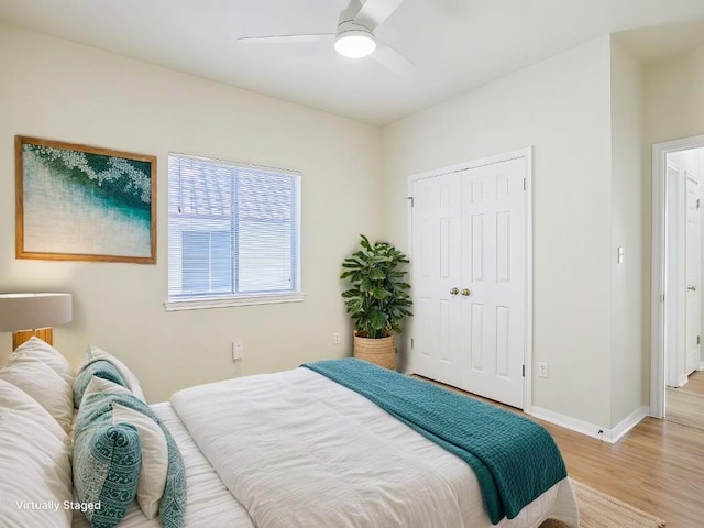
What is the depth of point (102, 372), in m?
1.66
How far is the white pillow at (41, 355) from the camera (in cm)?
175.2
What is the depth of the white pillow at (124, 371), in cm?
193.8
